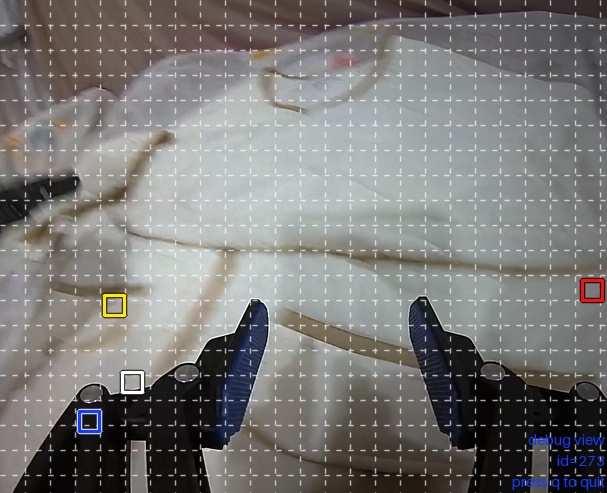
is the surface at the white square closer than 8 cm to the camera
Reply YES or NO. NO.
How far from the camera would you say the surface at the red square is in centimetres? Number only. 11.4
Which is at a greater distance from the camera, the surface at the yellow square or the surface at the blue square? surface at the yellow square
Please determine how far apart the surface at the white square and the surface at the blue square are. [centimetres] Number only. 13.1
